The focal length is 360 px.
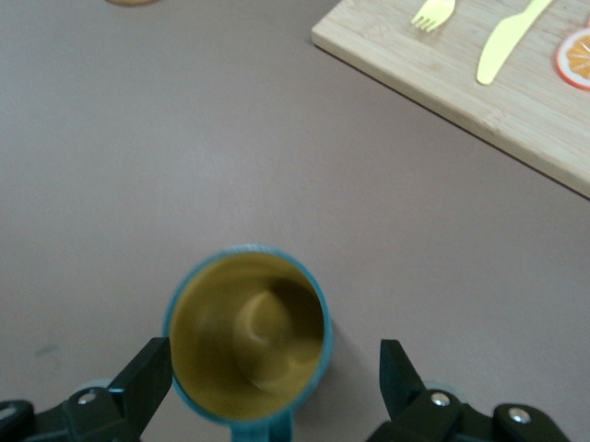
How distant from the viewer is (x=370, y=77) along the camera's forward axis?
33.0 cm

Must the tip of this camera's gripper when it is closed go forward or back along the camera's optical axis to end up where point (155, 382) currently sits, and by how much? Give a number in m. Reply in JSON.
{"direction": "back", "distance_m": 0.028}

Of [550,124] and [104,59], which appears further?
[104,59]

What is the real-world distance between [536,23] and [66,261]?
45.3cm

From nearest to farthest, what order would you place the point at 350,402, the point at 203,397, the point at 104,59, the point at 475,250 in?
1. the point at 203,397
2. the point at 350,402
3. the point at 475,250
4. the point at 104,59

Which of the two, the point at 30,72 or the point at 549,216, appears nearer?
the point at 549,216

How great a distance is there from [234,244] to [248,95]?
151mm

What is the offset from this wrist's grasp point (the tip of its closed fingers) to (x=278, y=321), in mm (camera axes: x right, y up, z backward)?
(-4, -9, -97)

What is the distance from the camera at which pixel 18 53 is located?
414 mm

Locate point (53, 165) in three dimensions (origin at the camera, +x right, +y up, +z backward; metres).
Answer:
(-0.239, 0.059, -0.347)

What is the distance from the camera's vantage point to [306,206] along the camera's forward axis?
0.959 ft

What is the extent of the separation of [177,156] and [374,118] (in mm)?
182

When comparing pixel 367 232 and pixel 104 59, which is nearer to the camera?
pixel 367 232

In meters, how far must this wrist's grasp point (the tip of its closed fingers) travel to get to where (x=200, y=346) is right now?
0.062

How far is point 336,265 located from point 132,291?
166 millimetres

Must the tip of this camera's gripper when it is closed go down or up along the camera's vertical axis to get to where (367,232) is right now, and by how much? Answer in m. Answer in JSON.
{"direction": "up", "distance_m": 0.056}

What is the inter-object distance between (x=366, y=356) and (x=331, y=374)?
0.088 ft

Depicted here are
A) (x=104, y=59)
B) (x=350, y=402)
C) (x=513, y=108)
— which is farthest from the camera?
(x=104, y=59)

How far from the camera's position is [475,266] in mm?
256

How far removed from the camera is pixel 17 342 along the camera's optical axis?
0.936 feet

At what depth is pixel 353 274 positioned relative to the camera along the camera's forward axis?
267mm

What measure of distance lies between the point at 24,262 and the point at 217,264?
0.236 metres

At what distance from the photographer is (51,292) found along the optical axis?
0.975 ft

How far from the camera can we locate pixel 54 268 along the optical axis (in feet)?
1.001

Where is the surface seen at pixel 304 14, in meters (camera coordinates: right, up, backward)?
(0.007, 0.221, -0.372)

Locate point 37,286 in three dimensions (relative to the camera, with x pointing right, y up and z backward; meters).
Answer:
(-0.221, -0.053, -0.301)

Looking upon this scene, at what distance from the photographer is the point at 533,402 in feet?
0.727
